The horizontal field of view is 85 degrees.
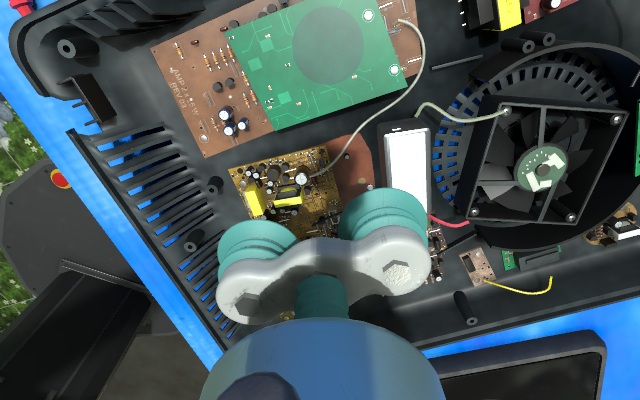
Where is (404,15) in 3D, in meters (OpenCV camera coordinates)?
(0.045, -0.098, 0.186)

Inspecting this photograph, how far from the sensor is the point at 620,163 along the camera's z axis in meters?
0.221

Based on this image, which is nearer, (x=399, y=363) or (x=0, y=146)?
(x=399, y=363)

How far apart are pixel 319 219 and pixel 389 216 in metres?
0.122

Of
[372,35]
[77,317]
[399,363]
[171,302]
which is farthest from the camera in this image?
[77,317]

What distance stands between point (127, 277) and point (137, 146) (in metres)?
0.833

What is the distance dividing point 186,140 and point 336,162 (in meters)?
0.095

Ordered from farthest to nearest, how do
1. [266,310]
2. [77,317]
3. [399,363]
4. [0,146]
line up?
[0,146], [77,317], [266,310], [399,363]

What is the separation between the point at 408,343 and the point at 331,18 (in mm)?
160

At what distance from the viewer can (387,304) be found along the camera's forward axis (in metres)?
0.284

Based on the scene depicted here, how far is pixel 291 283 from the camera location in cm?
11.0

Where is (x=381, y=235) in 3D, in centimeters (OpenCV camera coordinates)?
(1.9, 1.1, 10.7)

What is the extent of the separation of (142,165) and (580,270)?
312 millimetres

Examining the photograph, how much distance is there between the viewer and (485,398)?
32.6cm

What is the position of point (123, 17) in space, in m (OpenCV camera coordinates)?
(-0.096, -0.089, 0.171)

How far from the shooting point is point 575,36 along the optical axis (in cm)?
19.5

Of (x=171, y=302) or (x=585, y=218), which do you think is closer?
(x=585, y=218)

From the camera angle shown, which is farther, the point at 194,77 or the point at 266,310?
the point at 194,77

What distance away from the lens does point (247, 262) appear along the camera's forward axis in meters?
0.114

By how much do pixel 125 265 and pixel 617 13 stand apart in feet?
3.249

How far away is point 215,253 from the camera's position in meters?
0.243

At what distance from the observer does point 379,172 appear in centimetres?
23.1

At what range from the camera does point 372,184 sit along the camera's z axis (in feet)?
0.759
